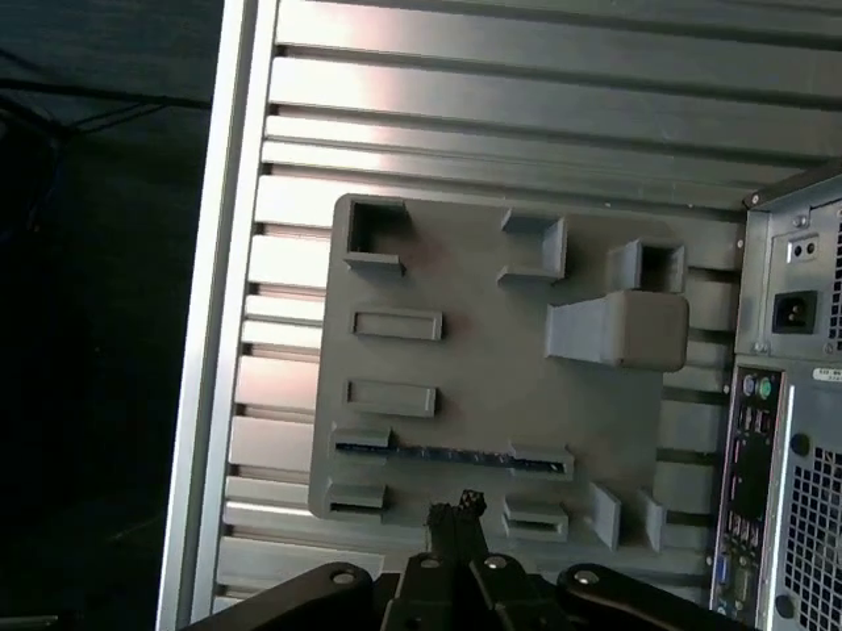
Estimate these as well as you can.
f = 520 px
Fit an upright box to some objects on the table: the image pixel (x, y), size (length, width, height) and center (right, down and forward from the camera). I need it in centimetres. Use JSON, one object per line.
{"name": "gray plastic fixture board", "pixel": [513, 356], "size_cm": [21.0, 20.2, 14.5], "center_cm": [4.1, 3.2, 26.4]}

